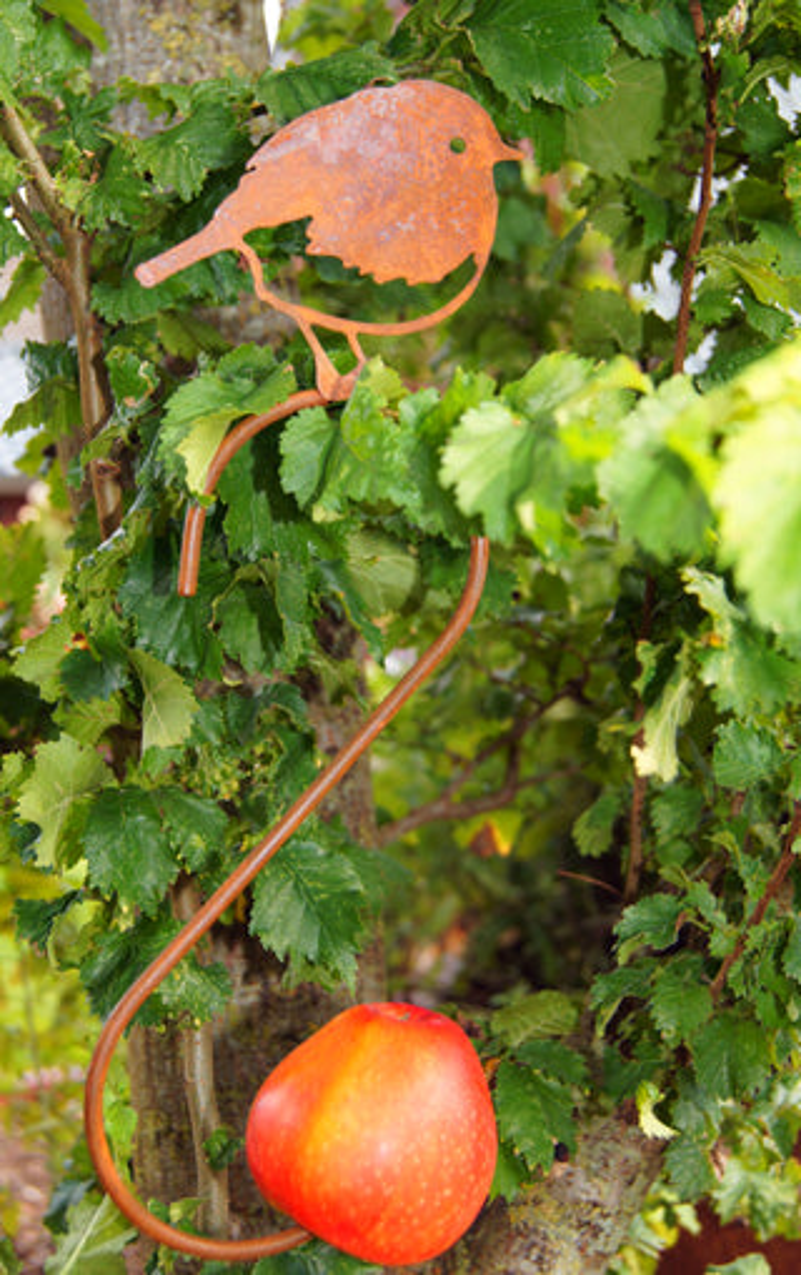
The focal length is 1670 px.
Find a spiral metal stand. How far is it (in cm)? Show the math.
Pixel: (386, 231)
Endpoints: (166, 1243), (406, 81)
Apparent size = √((406 − 166)² + (1243 − 81)²) = 1187 px
True size ≈ 35.1 cm
Depth = focal length × true size / apparent size = 1670 × 35.1 / 1187 = 49.4 cm
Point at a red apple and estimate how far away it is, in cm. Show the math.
Pixel: (376, 1133)
Endpoints: (366, 1261), (389, 1005)
Apparent size = √((389 − 366)² + (1261 − 1005)²) = 257 px
True size ≈ 7.5 cm
Depth = focal length × true size / apparent size = 1670 × 7.5 / 257 = 48.7 cm
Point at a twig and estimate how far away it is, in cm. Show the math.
Pixel: (201, 1090)
Endpoints: (183, 882), (216, 1233)
Apparent size = √((216 − 183)² + (1233 − 882)²) = 353 px
True size ≈ 12.6 cm
Depth = focal length × true size / apparent size = 1670 × 12.6 / 353 = 59.6 cm
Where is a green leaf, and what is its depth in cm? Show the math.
Pixel: (662, 474)
Endpoints: (662, 387), (662, 559)
Apparent size = 559 − 387 = 172 px
True size ≈ 3.8 cm
Depth = focal length × true size / apparent size = 1670 × 3.8 / 172 = 36.9 cm
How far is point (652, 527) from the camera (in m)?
0.37
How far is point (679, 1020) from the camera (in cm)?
58.6
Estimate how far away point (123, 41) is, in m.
0.67
